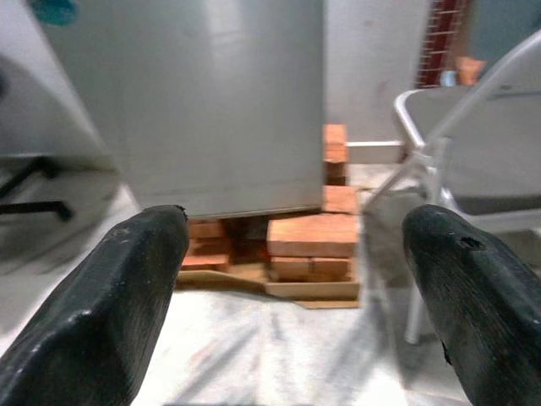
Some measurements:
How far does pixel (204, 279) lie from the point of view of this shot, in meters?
0.904 m
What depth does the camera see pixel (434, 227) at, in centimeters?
8.4 cm
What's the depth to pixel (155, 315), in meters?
0.078 m
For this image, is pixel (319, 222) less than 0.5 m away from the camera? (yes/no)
No
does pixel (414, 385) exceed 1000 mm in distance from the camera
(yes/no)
No
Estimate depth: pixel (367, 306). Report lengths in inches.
33.2 in
